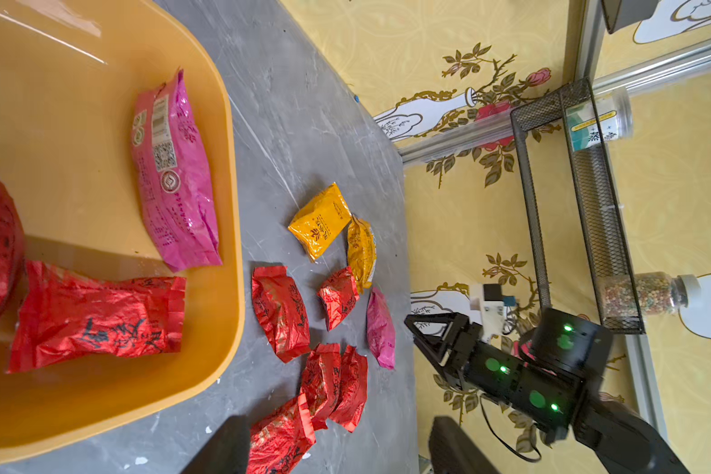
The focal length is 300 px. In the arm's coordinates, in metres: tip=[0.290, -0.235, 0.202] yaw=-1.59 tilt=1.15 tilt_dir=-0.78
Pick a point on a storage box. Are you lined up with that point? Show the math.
Storage box: at (227, 299)
Spot straight below the gripper: (116, 394)
Error right in the picture ≈ 0.065 m
Error up in the picture ≈ 0.059 m
Picture right, in the arm's axes = (cos(yaw), sin(yaw)) = (cos(-1.59), sin(-1.59)) = (-0.019, -1.000)
Picture up, in the arm's axes = (-sin(yaw), cos(yaw)) = (1.000, -0.019)
Move = error right * picture right + error up * picture up = 0.065 * (-0.019, -1.000) + 0.059 * (1.000, -0.019) = (0.058, -0.066) m
Target = tip + move = (0.290, -0.235) + (0.058, -0.066) = (0.348, -0.301) m
Distance to move = sqrt(0.058^2 + (-0.066)^2) = 0.088 m
Lined up (within 0.02 m)? 0.088 >= 0.02, so no
